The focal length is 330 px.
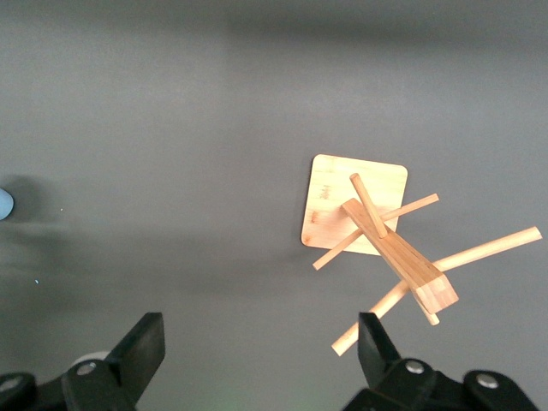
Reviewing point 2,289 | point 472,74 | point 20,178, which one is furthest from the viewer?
point 2,289

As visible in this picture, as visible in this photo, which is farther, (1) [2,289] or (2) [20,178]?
(1) [2,289]

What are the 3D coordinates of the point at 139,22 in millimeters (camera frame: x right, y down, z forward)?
(-220, -295, 526)

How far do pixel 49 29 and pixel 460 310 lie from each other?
0.860 metres

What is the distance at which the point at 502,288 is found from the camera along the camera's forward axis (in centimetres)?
60.2

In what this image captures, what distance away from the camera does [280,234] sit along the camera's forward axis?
59.0 cm

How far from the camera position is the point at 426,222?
581mm

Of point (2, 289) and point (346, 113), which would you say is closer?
point (346, 113)

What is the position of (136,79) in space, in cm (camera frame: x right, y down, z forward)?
(-23.1, -21.0, 54.2)

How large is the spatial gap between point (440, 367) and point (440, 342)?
5.5 centimetres

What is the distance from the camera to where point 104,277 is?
0.612 m

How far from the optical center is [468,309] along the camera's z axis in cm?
61.1

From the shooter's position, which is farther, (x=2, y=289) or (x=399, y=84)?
(x=2, y=289)

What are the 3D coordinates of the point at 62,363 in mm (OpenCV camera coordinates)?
(-422, 309, 647)

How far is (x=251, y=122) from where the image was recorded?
0.552 meters

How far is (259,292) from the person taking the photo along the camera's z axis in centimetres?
61.2

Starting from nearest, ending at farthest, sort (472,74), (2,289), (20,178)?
(472,74)
(20,178)
(2,289)

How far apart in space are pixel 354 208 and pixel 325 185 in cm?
6.9

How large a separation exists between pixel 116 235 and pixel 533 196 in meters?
0.738

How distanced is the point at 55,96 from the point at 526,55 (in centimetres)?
77.3

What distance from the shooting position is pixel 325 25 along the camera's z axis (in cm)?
52.2

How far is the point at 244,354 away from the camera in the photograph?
63.7 centimetres

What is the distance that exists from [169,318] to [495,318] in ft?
2.009
